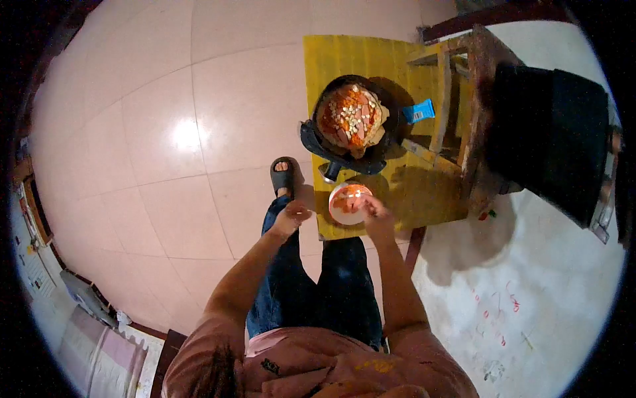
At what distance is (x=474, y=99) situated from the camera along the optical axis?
25.0 centimetres

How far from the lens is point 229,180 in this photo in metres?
0.982

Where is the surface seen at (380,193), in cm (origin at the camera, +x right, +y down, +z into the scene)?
(19.6, -1.6, 64.6)

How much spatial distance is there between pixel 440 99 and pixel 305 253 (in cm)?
66.3

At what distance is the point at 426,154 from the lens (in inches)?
17.29

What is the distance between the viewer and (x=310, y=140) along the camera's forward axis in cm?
43.2

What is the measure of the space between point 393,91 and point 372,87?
0.066 metres

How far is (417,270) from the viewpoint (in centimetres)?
112.9

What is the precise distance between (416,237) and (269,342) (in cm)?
104.1

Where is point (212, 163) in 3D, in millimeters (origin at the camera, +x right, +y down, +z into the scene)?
(-552, -180, 941)

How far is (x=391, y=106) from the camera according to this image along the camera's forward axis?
0.496 m

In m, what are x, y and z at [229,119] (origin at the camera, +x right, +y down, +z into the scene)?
(-0.429, -0.373, 0.852)

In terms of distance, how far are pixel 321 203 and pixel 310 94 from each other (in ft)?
1.068

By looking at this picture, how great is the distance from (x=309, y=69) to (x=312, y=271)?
62.7 cm

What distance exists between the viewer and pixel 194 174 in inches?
37.88

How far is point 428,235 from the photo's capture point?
1.003 meters

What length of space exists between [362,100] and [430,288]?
3.424ft

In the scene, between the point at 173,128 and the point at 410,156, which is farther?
the point at 173,128

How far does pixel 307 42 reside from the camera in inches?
16.70
